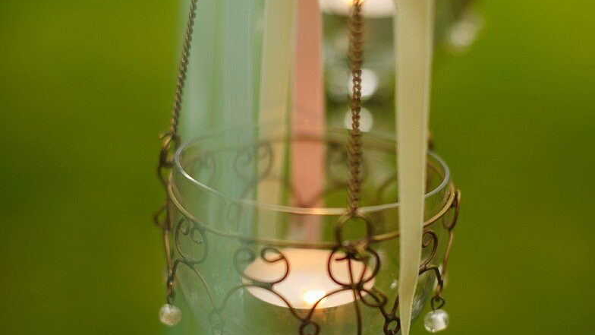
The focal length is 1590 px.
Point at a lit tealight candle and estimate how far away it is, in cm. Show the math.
Position in the image: (304, 279)
Opposite edges: (243, 278), (358, 279)
Apparent size = √((358 − 243)² + (279 − 278)²) = 115 px
Actual size ≈ 3.6 cm
Distance from the camera = focal length × actual size / apparent size = 1590 × 3.6 / 115 = 49.8 cm
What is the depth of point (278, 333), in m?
0.46
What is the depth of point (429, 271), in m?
0.46
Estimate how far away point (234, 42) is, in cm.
52.6
